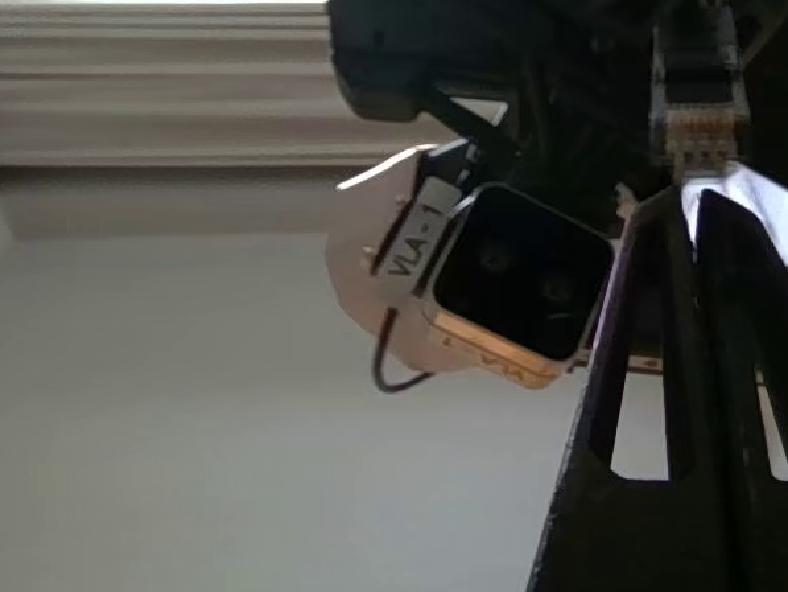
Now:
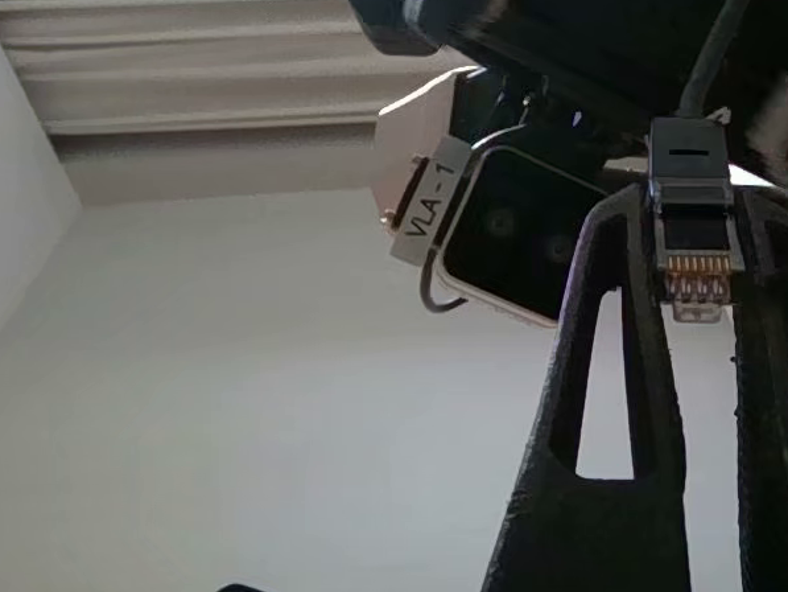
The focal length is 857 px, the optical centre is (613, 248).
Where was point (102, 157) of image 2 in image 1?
[41, 191]
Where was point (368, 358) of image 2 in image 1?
[309, 409]
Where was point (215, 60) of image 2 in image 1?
[165, 96]
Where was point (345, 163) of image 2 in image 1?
[294, 206]
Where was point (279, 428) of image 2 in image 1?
[210, 481]
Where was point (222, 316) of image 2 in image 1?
[156, 360]
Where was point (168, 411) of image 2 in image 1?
[92, 460]
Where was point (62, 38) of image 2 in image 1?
[5, 68]
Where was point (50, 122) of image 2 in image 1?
out of view
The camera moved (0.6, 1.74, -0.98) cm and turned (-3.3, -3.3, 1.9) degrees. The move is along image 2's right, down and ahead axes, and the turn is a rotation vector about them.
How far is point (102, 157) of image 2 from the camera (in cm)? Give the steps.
Match in image 1: (41, 191)
Lens distortion: small
Corrected for the turn = (41, 191) rotated by (3.3, 3.3, -1.9) degrees = (105, 162)
Disparity in y = 162 − 157 = 5 px, too small to triangulate
Depth by eye ≈ 264.9 cm
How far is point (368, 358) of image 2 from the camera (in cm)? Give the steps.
Match in image 1: (309, 409)
Lens distortion: small
Corrected for the turn = (309, 409) rotated by (3.3, 3.3, -1.9) degrees = (371, 365)
Disparity in y = 365 − 358 = 7 px, too small to triangulate
Depth by eye ≈ 214.4 cm
